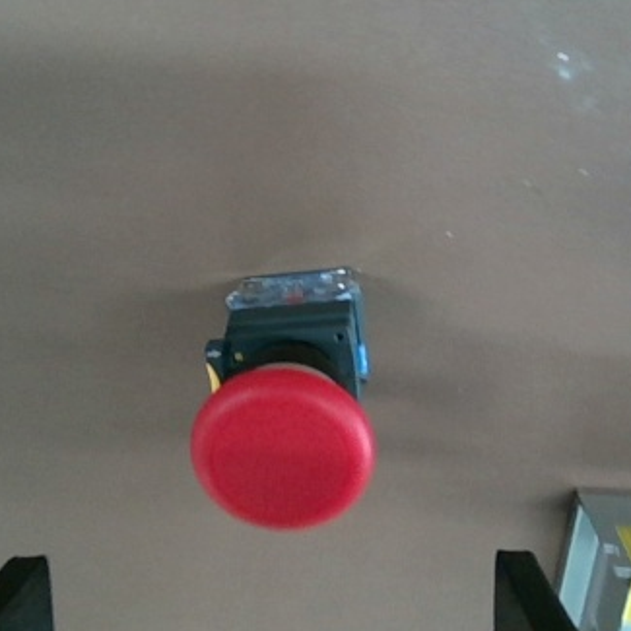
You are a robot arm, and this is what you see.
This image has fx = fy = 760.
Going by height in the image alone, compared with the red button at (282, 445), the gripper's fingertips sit lower.
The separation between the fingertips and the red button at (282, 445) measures 32 mm.
